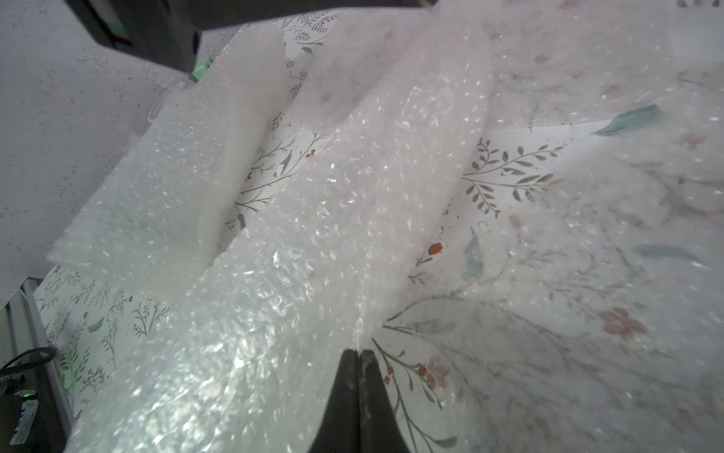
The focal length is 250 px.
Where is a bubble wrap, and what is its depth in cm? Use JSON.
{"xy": [139, 239], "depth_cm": 19.0}
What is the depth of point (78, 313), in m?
0.32
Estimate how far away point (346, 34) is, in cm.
35.1
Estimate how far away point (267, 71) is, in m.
0.29
